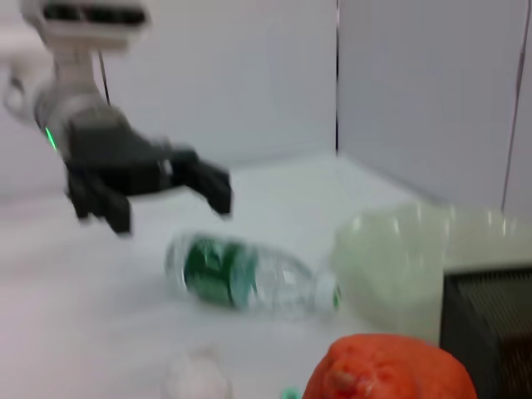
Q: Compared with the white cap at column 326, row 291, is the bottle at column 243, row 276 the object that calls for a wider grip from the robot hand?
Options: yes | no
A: yes
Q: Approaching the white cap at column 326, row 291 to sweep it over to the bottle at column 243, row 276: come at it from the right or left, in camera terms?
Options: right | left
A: right
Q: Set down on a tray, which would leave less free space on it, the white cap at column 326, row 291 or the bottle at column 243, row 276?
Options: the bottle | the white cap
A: the bottle
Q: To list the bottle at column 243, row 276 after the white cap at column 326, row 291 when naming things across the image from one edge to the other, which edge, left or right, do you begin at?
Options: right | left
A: right
